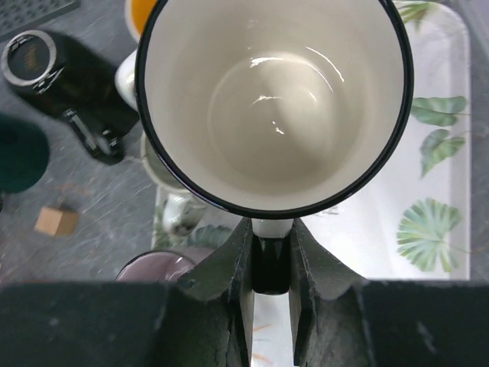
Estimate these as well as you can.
Which half of the photo could be discarded by mistake without losing the black mug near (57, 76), left or right?
[1] right [2] left
1
After the wrist spins the camera 180 degrees about its viewing axis, where does the tray near (395, 231) appear, right or left?
[1] right [2] left
2
Would tapping the black mug from the right move it closer to the middle of the image?
[1] no [2] yes
1
